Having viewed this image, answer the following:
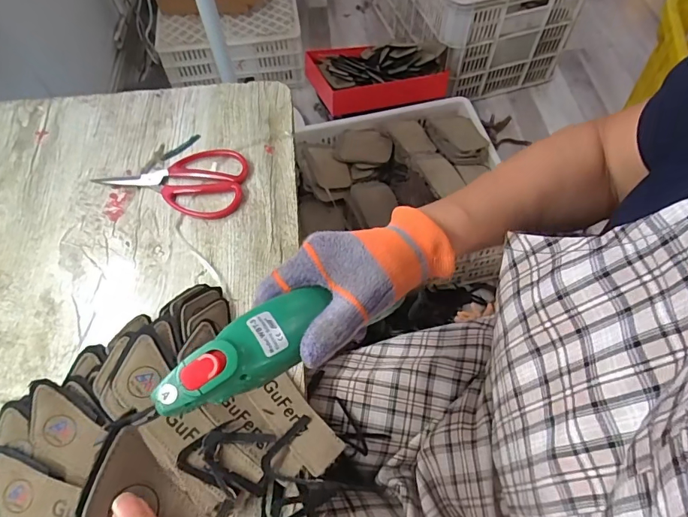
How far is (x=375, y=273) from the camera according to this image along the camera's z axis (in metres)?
0.28

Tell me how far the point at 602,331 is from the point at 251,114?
1.659 ft

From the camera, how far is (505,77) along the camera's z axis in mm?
1327

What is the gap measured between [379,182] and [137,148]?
1.858 ft

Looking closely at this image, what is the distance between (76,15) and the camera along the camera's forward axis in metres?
1.36

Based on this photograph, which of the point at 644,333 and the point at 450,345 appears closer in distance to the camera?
the point at 644,333

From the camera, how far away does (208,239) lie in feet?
1.62

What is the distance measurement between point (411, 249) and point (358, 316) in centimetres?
6.6

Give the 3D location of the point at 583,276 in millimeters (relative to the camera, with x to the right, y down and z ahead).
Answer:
(133, 10, 239)

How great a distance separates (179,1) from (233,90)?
0.92 metres

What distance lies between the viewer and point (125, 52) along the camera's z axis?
149.5cm

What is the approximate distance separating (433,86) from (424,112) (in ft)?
0.59

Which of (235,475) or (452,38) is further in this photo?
(452,38)

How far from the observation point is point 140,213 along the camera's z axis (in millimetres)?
516

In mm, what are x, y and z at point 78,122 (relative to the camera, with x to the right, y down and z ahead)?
(-370, -189, 601)

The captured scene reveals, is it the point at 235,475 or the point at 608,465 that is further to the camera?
the point at 235,475

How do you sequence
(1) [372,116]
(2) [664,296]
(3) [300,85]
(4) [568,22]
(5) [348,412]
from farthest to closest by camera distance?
(3) [300,85], (4) [568,22], (1) [372,116], (5) [348,412], (2) [664,296]

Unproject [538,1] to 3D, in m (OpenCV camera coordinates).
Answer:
(0.506, -0.671, 1.126)

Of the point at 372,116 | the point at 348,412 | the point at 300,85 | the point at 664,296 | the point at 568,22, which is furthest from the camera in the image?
the point at 300,85

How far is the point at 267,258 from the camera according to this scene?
18.84 inches

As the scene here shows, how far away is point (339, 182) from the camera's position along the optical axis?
3.293ft

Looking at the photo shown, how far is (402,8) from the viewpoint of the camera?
1371 mm

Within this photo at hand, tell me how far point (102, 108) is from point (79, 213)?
7.21 inches
